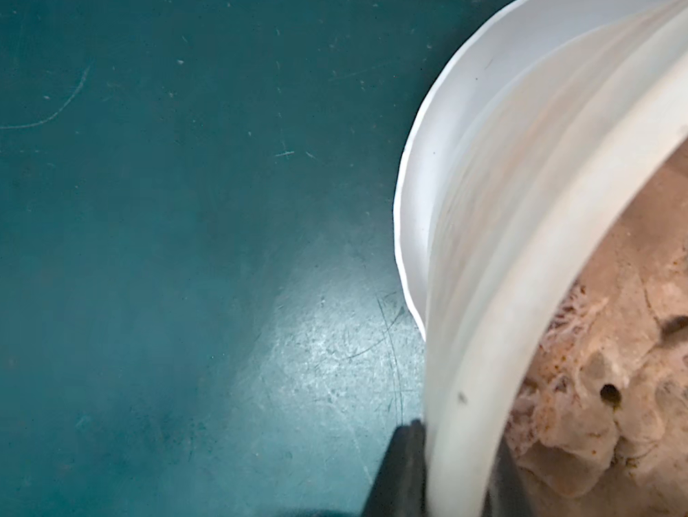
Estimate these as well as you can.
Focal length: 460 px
At what distance from the camera does the spot at (153, 457) appear? No need to be exact. Tell me briefly.
Around 29 centimeters.
At what distance from the camera does the spot at (612, 293) appear? No need to be exact. Tell me briefly.
Around 11 centimeters.
At what distance from the camera does the spot at (150, 483) appear? No need to be exact. Tell me briefly.
Around 30 centimeters.
At what distance from the camera does the spot at (595, 350) appear? No need to be exact. Tell me briefly.
Around 11 centimeters.
At what distance from the camera does the spot at (461, 336) appear? No need to be exact. Tell me briefly.
Around 7 centimeters.
At what distance from the camera does the spot at (461, 471) appear? No need to be exact. Tell me briefly.
Around 7 centimeters.
Could you estimate how far the spot at (200, 129) is from the camera? No need to be exact. Tell me briefly.
I'd estimate 24 centimeters.
Can you estimate how far the spot at (461, 471) is from the spot at (153, 457)? No need to be exact. Tell me briefly.
I'd say 26 centimeters.
